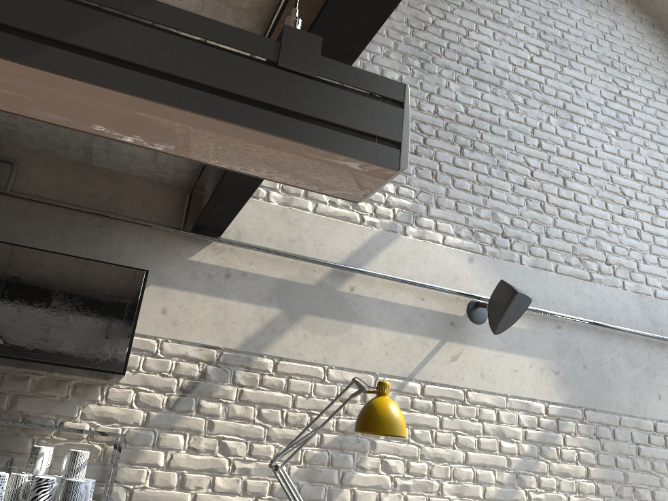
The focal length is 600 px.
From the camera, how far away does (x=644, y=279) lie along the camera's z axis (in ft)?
13.3

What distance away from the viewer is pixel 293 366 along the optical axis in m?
2.99

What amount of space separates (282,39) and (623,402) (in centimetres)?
372

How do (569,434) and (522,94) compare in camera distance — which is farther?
(522,94)

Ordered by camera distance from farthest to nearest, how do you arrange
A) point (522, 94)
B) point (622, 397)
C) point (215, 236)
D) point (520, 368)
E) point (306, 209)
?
point (522, 94)
point (622, 397)
point (520, 368)
point (306, 209)
point (215, 236)

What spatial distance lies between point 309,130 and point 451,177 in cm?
312

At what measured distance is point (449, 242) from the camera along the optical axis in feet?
11.6

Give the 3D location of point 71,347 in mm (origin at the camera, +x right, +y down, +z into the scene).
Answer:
(-988, 364, 2287)

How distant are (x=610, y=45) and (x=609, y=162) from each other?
105cm

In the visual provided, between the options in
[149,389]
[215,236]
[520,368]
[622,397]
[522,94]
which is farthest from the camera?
[522,94]

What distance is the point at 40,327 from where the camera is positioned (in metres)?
2.26

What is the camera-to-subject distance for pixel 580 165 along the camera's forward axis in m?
4.12

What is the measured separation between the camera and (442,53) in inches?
154

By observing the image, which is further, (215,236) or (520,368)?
(520,368)

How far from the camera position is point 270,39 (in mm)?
667

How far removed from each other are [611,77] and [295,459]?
3603mm

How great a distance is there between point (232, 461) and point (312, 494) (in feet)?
1.37

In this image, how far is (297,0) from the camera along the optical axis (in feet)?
2.52

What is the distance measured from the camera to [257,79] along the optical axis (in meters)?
0.65

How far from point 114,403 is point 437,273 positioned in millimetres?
1817

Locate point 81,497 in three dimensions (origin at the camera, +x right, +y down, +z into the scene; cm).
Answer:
(-94, 92, 230)

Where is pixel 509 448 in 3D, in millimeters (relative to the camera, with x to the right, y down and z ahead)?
(946, 1068, 3328)

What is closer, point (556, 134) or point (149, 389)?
point (149, 389)
